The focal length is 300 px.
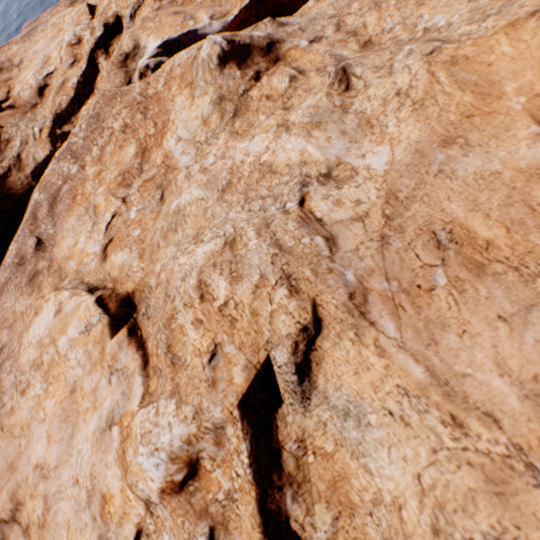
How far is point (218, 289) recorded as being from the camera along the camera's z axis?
1289 cm

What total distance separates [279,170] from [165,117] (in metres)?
12.4

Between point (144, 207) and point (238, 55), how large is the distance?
39.8 ft

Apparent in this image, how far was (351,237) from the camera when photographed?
12611 mm

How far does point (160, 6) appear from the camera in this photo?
2929 cm

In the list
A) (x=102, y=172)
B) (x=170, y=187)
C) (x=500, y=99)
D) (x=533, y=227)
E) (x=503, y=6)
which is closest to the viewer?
(x=533, y=227)

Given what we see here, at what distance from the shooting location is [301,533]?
1089 centimetres

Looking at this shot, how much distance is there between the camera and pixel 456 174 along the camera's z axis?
12.4m

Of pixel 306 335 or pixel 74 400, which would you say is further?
pixel 74 400

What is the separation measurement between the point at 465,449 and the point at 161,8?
4006 cm

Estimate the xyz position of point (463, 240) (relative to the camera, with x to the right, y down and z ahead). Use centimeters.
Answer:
(768, -119, 1186)

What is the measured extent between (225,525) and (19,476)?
36.5 ft

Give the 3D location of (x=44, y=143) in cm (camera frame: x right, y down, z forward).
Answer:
(-2363, -1324, 3052)

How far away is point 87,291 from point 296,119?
16244mm

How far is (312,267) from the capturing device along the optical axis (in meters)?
12.0

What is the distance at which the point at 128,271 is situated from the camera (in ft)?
58.9

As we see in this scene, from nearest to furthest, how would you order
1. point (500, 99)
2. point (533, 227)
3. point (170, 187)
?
point (533, 227) → point (500, 99) → point (170, 187)

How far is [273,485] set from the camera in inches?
435

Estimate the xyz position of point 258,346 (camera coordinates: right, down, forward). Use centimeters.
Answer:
(-47, 304, 1202)

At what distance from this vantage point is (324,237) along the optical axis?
12651mm

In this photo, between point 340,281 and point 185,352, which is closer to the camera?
point 340,281

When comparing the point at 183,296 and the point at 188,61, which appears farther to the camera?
the point at 188,61

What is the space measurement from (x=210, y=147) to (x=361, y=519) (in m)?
20.5
